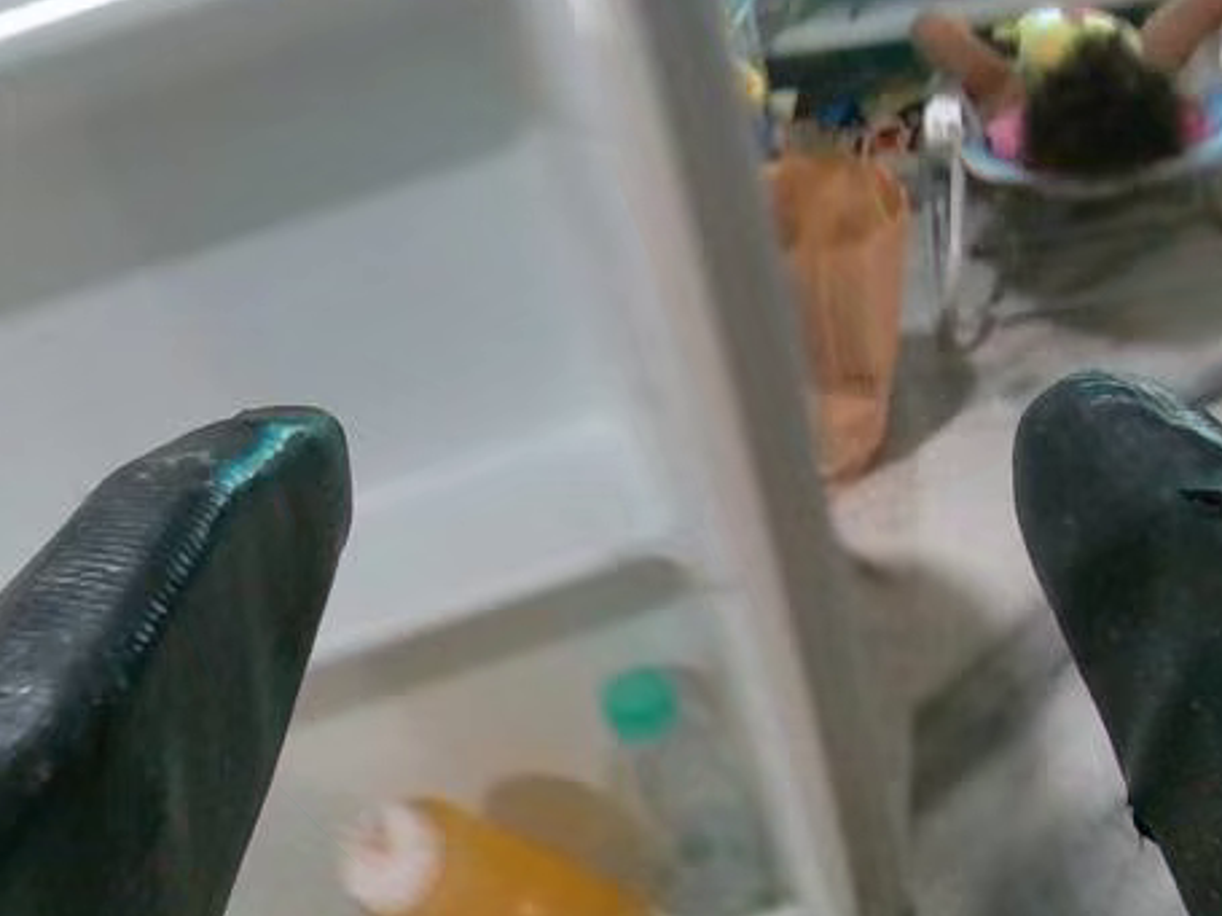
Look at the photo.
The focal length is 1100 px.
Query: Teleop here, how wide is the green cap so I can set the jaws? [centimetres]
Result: approx. 3.1 cm
